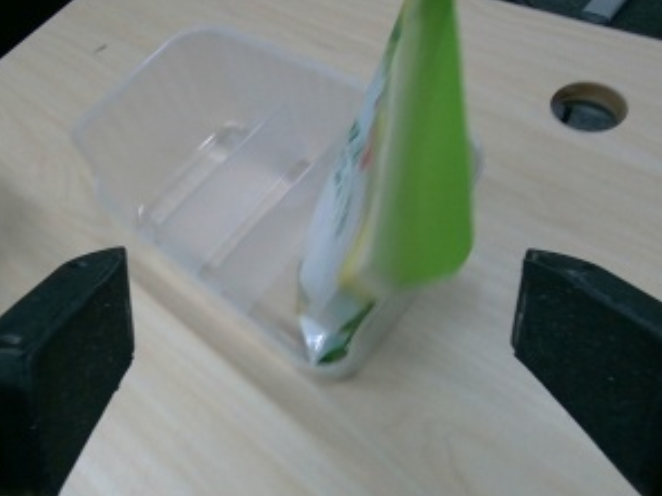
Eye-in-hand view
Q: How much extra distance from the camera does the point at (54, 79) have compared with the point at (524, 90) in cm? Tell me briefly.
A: by 9 cm
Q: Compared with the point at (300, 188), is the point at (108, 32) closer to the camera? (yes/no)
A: no
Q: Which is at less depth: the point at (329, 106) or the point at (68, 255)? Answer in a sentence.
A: The point at (329, 106) is in front.
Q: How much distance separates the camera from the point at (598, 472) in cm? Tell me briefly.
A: Maybe 26 cm.
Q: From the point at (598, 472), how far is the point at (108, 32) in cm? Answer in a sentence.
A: It's about 57 cm.
